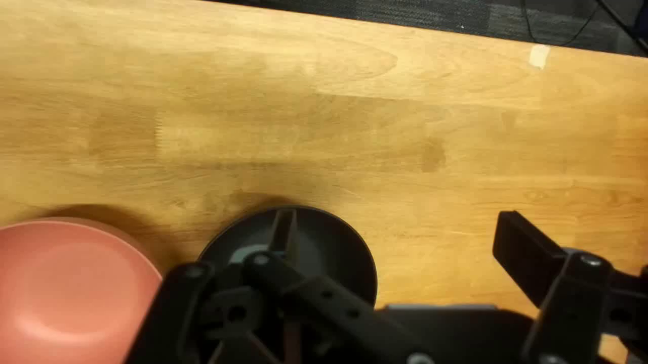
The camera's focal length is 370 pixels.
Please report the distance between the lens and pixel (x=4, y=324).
Pixel (x=4, y=324) sits about 31.9 centimetres away.
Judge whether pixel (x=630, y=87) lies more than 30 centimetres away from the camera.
yes
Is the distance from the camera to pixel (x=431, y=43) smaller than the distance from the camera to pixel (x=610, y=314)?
no
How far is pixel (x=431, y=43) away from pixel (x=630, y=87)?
I get 29.0 centimetres.
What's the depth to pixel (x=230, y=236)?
35.0 centimetres, roughly.
